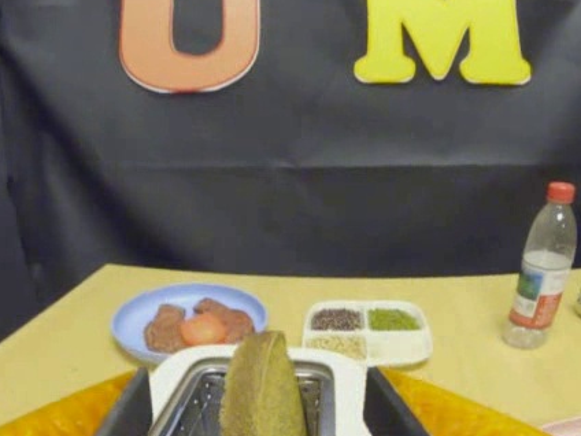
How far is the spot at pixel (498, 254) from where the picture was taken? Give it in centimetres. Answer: Depth: 86.3 centimetres.
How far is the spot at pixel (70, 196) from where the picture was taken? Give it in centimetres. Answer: Depth: 85.7 centimetres.
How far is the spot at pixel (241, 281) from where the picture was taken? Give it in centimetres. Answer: Depth: 75.9 centimetres.
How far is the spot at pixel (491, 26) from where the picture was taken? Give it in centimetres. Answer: Depth: 73.7 centimetres.
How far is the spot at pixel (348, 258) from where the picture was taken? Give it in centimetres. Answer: Depth: 88.2 centimetres.
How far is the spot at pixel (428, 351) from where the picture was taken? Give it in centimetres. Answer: Depth: 48.7 centimetres.
